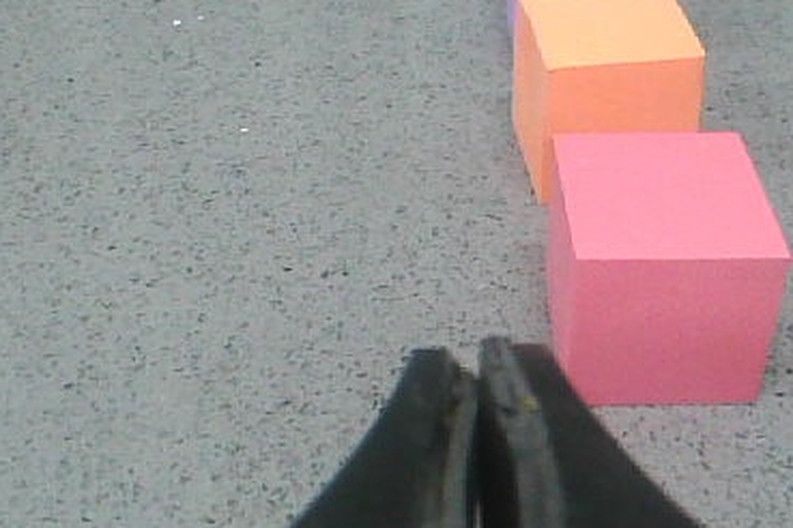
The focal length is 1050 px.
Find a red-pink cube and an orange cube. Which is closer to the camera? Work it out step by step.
Red-pink cube: at (671, 256), depth ~ 28.8 cm
Orange cube: at (609, 54), depth ~ 37.3 cm
Compare the depths: 28.8 < 37.3
Closer to the camera: red-pink cube
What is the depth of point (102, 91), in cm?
46.4
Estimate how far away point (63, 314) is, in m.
0.35
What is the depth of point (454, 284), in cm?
36.7
